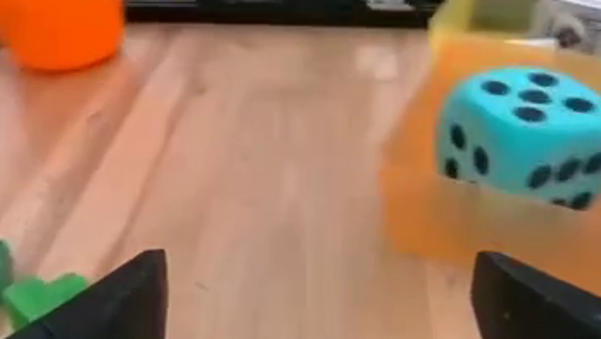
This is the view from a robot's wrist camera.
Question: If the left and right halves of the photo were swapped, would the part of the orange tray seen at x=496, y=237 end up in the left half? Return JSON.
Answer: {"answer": "yes"}

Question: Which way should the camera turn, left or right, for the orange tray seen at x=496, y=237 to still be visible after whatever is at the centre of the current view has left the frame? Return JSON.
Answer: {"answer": "right"}

